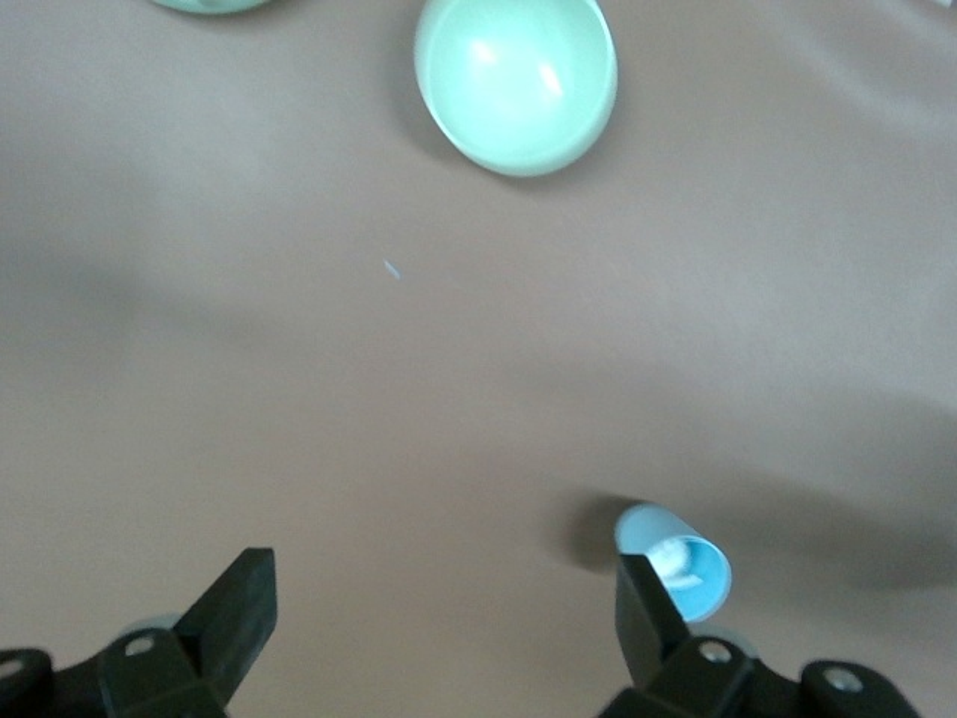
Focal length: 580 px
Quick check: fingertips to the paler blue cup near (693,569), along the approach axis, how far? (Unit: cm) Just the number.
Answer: 31.0
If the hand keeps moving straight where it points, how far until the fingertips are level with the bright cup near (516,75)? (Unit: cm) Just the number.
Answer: 29.6
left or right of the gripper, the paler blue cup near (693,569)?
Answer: right
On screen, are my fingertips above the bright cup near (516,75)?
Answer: no
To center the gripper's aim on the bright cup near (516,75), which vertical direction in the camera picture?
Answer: up
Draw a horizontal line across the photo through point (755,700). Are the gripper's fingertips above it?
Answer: yes
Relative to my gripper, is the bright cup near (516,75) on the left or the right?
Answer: right
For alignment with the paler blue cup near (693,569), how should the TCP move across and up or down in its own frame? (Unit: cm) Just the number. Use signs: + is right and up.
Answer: (18.6, -13.7)
